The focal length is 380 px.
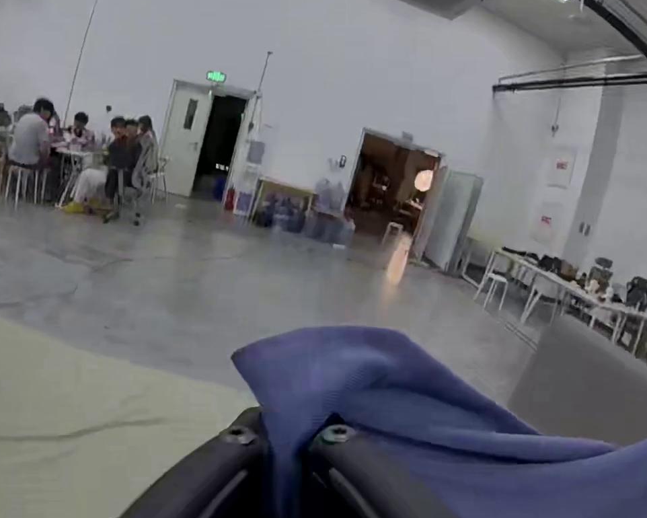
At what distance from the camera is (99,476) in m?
0.649

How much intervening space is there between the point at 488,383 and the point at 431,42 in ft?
20.279

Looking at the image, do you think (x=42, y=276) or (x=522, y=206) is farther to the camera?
(x=522, y=206)

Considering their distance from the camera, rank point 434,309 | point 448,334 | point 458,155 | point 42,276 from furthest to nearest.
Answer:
point 458,155 → point 434,309 → point 448,334 → point 42,276

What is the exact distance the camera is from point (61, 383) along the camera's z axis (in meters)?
0.858

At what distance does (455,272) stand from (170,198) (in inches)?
207.03

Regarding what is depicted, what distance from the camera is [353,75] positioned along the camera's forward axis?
6.339 m

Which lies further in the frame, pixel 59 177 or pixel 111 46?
pixel 111 46

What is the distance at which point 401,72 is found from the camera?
645.5cm

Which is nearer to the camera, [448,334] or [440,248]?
[448,334]

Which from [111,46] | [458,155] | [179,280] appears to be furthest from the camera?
[458,155]

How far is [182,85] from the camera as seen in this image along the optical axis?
19.467 ft

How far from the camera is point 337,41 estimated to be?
20.047 ft

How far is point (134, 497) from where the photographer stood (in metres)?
0.642

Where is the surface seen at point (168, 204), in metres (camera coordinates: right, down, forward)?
(-2.471, -0.873, 5.738)

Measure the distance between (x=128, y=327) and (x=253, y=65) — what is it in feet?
17.830

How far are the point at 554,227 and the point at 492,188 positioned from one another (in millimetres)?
1524

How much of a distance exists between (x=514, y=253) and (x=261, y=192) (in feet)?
13.977

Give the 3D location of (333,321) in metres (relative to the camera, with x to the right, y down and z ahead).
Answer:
(0.095, 0.541, 3.309)

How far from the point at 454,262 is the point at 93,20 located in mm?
7926

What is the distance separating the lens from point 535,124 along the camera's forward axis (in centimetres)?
714.8

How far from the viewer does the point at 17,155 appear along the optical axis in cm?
322.1

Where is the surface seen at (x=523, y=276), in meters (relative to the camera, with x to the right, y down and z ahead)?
(4.074, 0.390, 7.170)
